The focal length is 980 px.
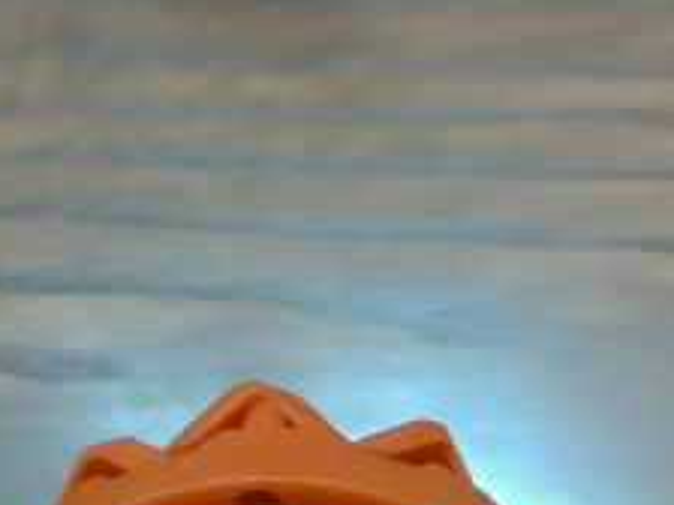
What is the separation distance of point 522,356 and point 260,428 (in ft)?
0.477

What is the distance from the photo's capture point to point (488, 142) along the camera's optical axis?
8.22 inches

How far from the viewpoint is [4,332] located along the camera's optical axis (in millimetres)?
211

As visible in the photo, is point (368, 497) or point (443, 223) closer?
point (368, 497)

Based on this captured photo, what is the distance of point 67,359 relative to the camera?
0.701ft

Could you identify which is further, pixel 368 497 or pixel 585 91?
pixel 585 91

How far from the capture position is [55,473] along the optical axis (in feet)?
0.719

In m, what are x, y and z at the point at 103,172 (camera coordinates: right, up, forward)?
(-0.050, 0.017, 0.205)

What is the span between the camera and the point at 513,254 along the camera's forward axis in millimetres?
215

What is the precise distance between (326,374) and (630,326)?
68 millimetres

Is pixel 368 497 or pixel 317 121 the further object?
pixel 317 121

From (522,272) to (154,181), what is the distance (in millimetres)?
81

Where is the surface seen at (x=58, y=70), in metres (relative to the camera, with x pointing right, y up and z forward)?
(-0.058, 0.038, 0.200)

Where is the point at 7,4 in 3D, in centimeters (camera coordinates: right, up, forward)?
(-6.8, 5.1, 19.6)

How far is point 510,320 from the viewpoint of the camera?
21.8cm

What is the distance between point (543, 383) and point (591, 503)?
0.032 m

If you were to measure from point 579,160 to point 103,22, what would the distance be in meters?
0.103

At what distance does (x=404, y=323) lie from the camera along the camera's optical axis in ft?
0.711

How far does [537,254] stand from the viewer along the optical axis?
215mm

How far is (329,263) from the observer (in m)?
0.212

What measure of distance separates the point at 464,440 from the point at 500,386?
0.049 ft
